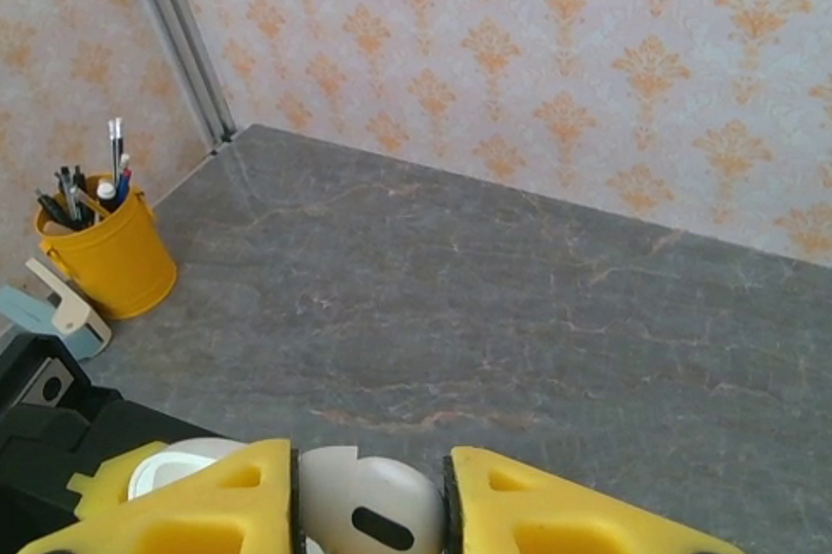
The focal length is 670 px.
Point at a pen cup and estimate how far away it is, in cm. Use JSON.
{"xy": [118, 260], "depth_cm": 63.1}
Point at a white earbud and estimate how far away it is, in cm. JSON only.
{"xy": [368, 508], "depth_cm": 8.6}
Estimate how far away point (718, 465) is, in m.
0.451
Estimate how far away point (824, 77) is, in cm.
46.5
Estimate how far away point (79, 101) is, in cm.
77.8
